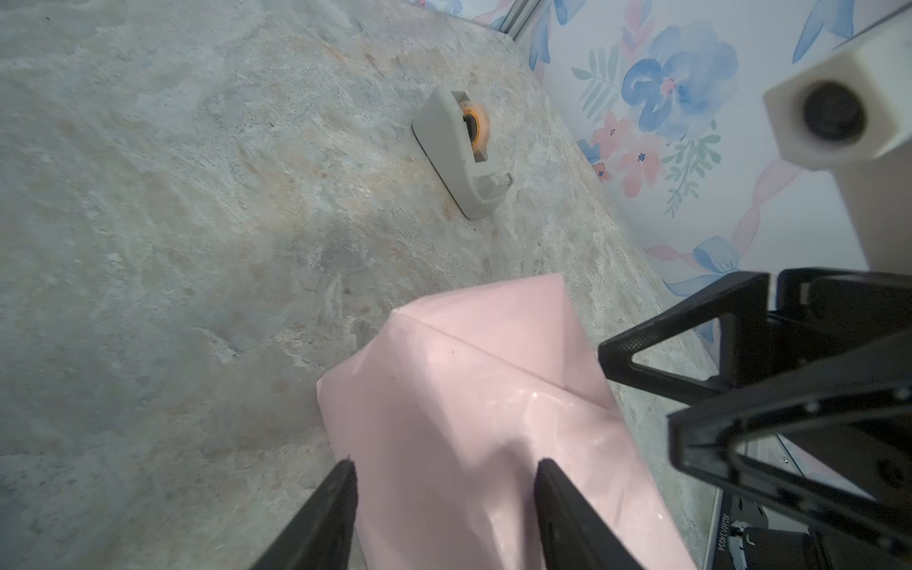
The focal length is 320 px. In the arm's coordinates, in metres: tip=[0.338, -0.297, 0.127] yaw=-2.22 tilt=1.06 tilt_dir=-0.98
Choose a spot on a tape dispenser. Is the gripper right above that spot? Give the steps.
Tape dispenser: pixel (460, 153)
Spot straight below the gripper: (446, 476)
Gap right in the image ≈ 0.065 m
Gap up in the image ≈ 0.259 m
Image right, in the arm's axes = (cos(yaw), sin(yaw)) = (cos(-2.22), sin(-2.22)) = (-0.605, -0.797)
Image up, in the arm's axes = (-sin(yaw), cos(yaw)) = (0.797, -0.605)
Move = gap right × image right + gap up × image up = 0.065 × (-0.605, -0.797) + 0.259 × (0.797, -0.605) = (0.167, -0.209) m
New position = tip + move = (0.338, -0.297) + (0.167, -0.209) = (0.505, -0.506) m
Distance to move = √(0.167² + (-0.209)²) = 0.268 m
Lined up (within 0.02 m)? 0.268 ≥ 0.02, so no
